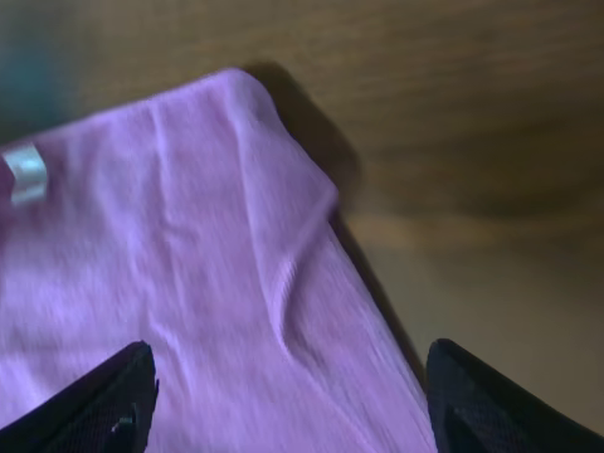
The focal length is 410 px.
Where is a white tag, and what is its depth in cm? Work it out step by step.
Location: (24, 159)
Opposite edges: (21, 147), (32, 200)
Apparent span = √((32 - 21)² + (200 - 147)²) = 54 px
Real span ≈ 3.4 cm
Distance from the camera = focal length · real span / apparent span = 410 · 3.4 / 54 = 25.8 cm
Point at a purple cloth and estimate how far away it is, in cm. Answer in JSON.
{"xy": [175, 252], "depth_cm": 22.4}
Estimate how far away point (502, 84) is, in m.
0.18
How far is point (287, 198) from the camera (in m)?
0.21
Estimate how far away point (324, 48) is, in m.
0.21
